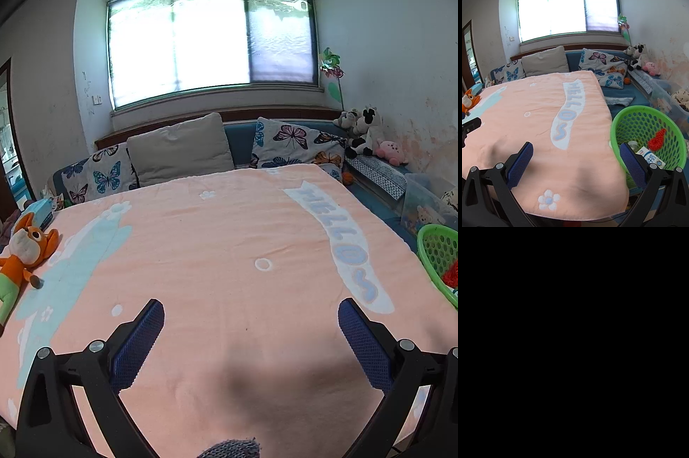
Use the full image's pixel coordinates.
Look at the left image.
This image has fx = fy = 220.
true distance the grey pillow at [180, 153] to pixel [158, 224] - 85 centimeters
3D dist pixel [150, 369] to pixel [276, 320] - 16 centimeters
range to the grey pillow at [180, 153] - 117 centimeters
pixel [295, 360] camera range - 19 centimeters
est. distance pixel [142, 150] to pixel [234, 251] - 110 centimeters
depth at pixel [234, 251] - 35 centimeters
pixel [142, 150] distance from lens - 117 centimeters
